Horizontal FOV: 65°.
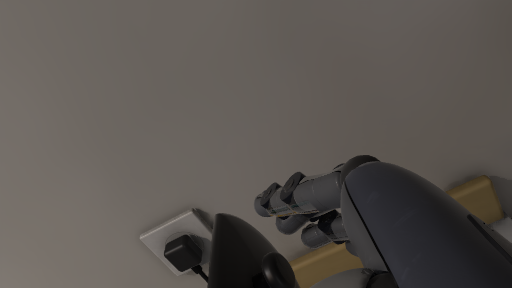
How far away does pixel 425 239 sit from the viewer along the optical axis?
92 mm

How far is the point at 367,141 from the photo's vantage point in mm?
459

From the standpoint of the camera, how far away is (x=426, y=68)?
418mm

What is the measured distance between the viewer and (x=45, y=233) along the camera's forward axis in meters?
0.510

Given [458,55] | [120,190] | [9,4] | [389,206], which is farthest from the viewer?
[120,190]

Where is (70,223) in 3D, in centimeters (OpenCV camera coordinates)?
(-23.4, 10.0, 50.3)

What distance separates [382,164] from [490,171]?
1.419 feet

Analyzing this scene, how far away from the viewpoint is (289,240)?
53.1 centimetres

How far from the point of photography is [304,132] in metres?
0.451

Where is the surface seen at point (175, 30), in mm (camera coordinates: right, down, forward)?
(-79, -111, 389)

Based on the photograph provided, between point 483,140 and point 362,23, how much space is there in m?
0.209

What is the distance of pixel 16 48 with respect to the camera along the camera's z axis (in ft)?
1.288

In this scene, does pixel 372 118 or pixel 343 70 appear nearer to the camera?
pixel 343 70

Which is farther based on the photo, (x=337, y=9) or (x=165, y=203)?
(x=165, y=203)

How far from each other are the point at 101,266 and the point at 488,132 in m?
0.517

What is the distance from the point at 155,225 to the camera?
1.673 ft

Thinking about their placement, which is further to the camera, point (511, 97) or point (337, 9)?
point (511, 97)

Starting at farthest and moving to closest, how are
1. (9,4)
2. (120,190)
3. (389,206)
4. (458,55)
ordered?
1. (120,190)
2. (458,55)
3. (9,4)
4. (389,206)

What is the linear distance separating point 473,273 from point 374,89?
0.367m

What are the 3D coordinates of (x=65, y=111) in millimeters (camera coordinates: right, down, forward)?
(-204, -35, 428)

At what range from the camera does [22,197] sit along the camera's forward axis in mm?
481

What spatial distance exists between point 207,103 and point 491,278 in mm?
370

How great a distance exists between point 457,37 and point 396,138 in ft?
0.404
